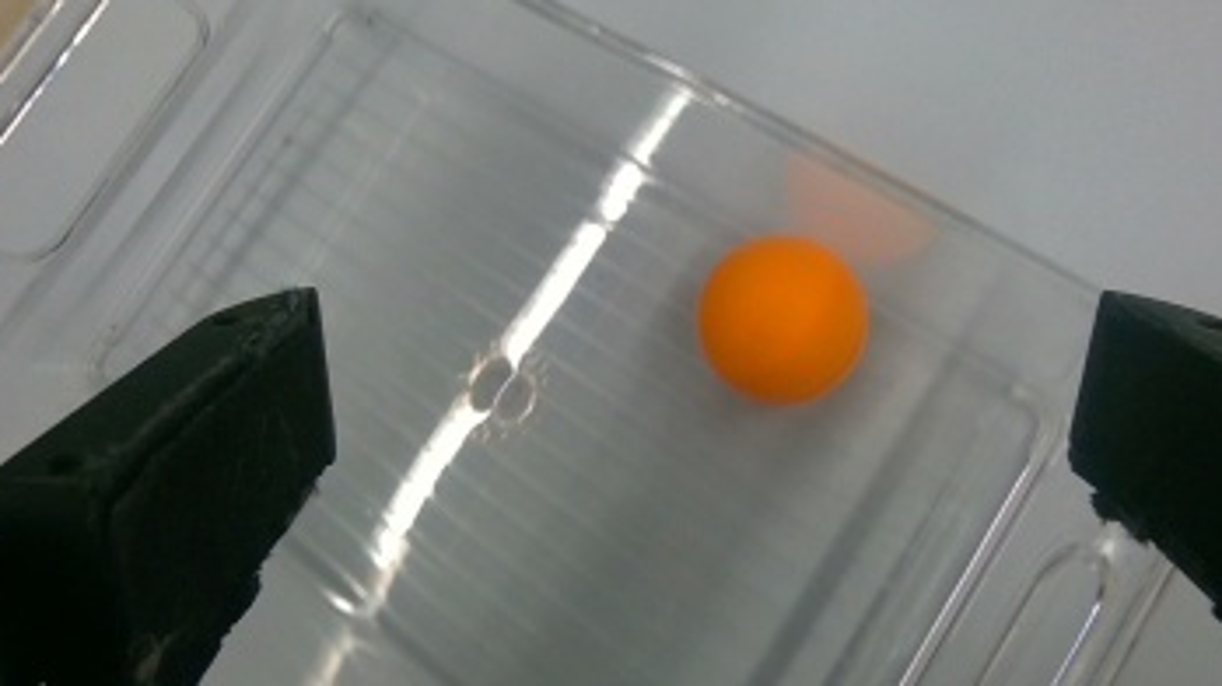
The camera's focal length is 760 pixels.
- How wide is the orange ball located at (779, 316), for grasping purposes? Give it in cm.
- 3.9 centimetres
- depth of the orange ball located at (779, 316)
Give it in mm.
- 171 millimetres
